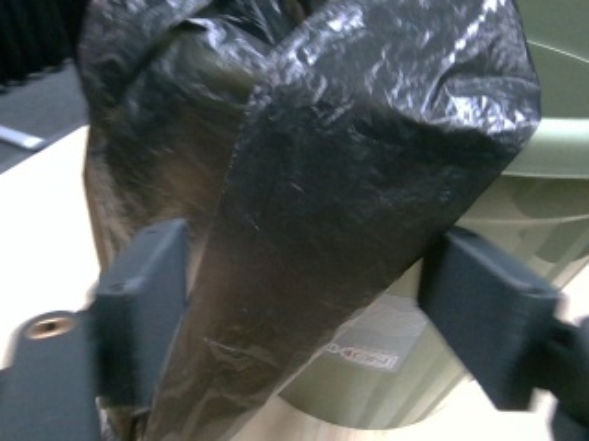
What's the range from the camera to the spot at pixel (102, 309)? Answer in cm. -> About 6.4cm.
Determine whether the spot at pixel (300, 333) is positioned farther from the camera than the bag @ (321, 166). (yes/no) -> yes
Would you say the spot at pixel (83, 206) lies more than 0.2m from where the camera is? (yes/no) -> yes
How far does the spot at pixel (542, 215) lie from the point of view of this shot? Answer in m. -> That's 0.109m.
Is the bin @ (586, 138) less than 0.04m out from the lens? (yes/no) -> no
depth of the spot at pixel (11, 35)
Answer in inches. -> Roughly 78.5in from the viewpoint.
